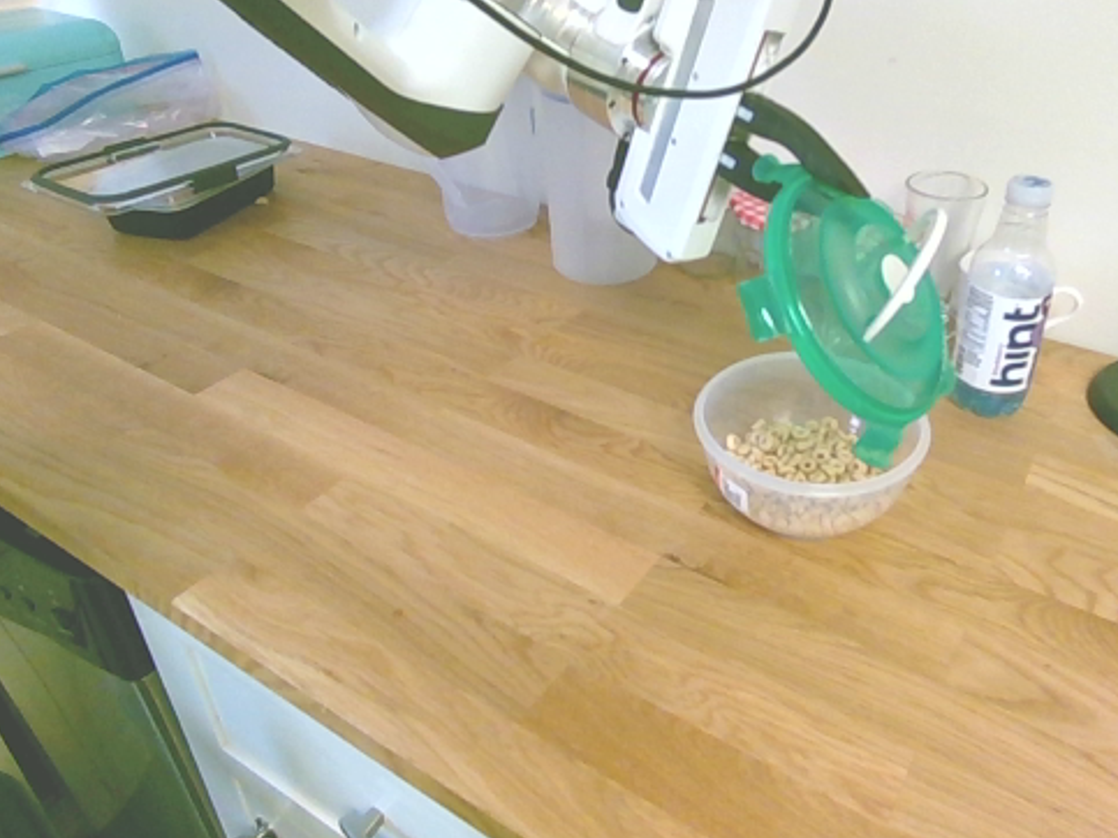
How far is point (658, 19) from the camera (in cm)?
57.8
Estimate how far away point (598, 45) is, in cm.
60.0
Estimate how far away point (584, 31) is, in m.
0.61
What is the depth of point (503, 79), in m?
0.59
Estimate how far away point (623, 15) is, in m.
0.59
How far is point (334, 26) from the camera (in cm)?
47.9
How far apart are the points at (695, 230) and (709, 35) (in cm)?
12.7
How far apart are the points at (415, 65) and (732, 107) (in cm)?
19.9
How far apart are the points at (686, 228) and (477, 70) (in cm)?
16.8
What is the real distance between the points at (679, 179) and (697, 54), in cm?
8.1
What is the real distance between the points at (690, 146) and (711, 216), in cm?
5.7
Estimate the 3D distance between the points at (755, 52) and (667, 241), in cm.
13.7
